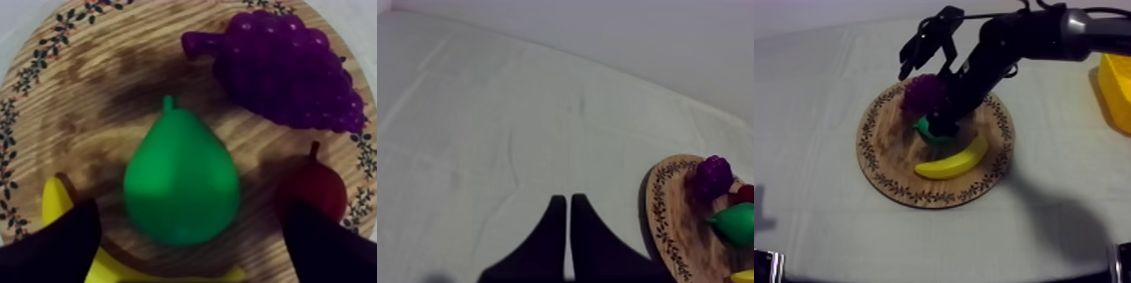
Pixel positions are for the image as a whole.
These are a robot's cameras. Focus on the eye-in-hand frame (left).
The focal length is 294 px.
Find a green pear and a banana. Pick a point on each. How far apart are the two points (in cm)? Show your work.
Green pear: pixel (179, 180), depth ≈ 14.5 cm
Banana: pixel (55, 200), depth ≈ 16.8 cm
Offset across the image ≈ 8.5 cm
Depth offset = 16.8 - 14.5 = 2.3 cm
Total distance = √(offset across the image² + depth offset²) = √(8.5² + 2.3²) = 8.8 cm
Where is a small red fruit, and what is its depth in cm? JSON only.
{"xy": [314, 188], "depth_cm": 15.8}
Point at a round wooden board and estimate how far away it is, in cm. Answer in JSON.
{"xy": [70, 98], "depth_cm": 19.1}
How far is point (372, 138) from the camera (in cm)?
19.1
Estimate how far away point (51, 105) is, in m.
0.19
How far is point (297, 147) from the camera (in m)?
0.20
